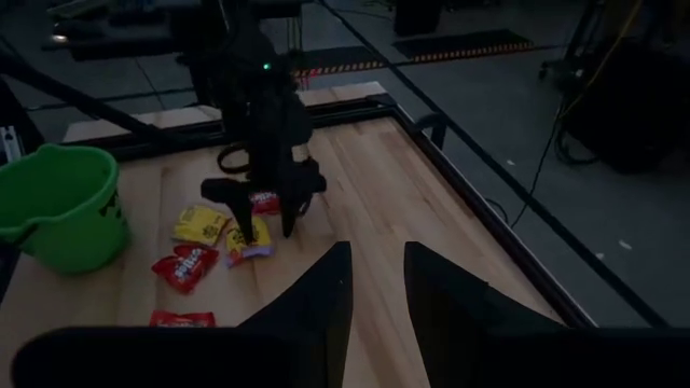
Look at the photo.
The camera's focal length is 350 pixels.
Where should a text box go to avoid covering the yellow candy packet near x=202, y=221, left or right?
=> right
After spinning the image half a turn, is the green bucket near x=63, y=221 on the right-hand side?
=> yes
